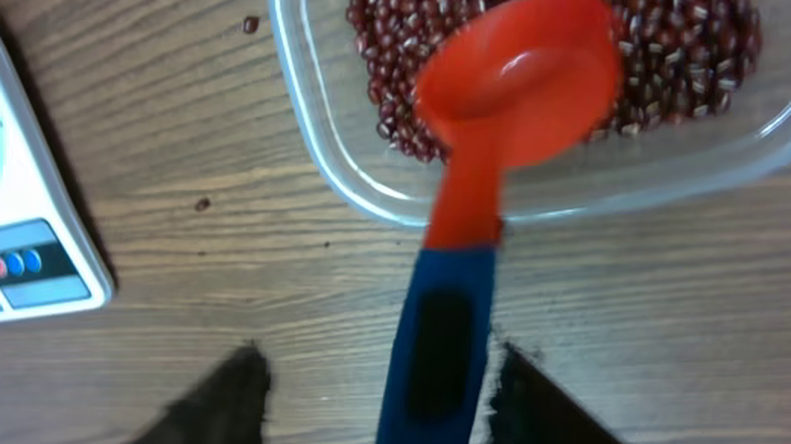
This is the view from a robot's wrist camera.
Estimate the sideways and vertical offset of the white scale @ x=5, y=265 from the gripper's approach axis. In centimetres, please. Left: 23.0 centimetres and down: 8.9 centimetres.
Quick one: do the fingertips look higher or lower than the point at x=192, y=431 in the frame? Higher.
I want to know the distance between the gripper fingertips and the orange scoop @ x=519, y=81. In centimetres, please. 9.6 centimetres.
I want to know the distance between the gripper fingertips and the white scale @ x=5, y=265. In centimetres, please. 30.1 centimetres.
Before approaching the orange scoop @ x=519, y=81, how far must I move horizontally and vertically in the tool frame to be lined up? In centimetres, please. Right: 3.9 centimetres and up: 4.0 centimetres.
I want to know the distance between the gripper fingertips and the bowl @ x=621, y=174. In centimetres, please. 10.7 centimetres.
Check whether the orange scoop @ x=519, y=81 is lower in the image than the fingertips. No.
